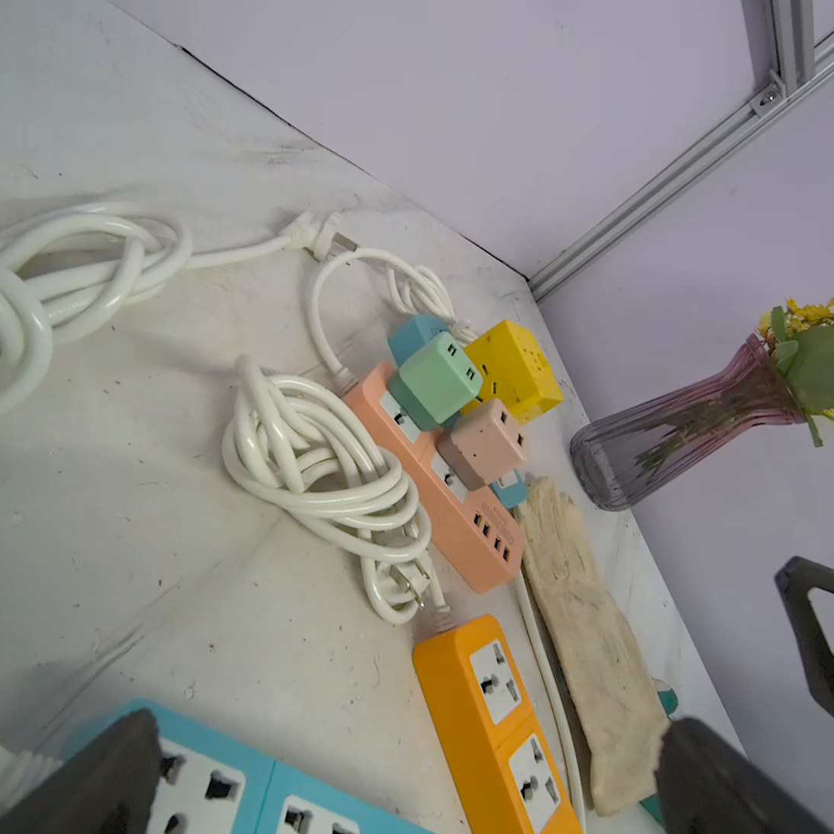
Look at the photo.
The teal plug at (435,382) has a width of 5.0 centimetres.
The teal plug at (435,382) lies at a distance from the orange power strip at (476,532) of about 9.5 centimetres.
